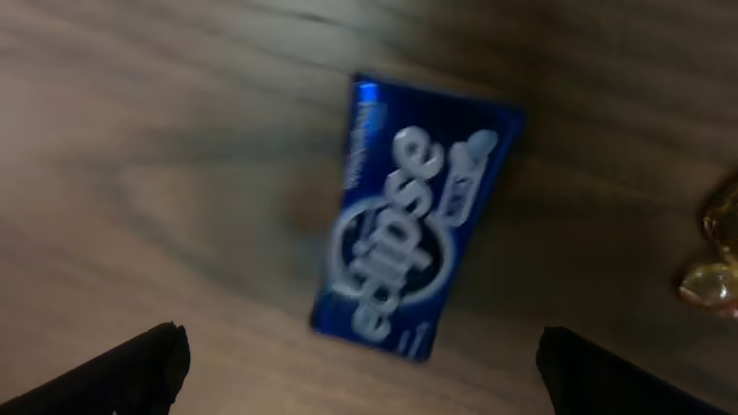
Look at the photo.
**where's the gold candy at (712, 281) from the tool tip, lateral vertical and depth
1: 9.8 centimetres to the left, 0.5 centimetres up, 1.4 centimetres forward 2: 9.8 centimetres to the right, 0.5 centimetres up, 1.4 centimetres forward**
2: 9.8 centimetres to the right, 0.5 centimetres up, 1.4 centimetres forward

